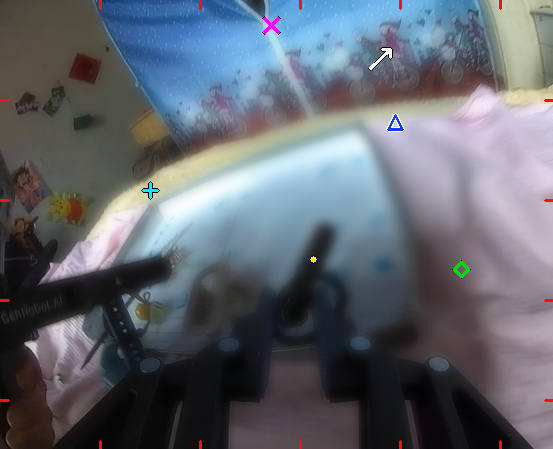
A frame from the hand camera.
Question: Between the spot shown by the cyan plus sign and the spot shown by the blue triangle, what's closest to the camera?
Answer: The spot shown by the blue triangle

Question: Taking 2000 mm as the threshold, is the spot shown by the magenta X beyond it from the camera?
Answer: No

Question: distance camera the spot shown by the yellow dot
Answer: About 124 mm

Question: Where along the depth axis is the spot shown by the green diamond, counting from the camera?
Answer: About 126 mm

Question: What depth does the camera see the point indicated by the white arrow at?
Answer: About 657 mm

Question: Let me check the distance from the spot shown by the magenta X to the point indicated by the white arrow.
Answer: About 423 mm

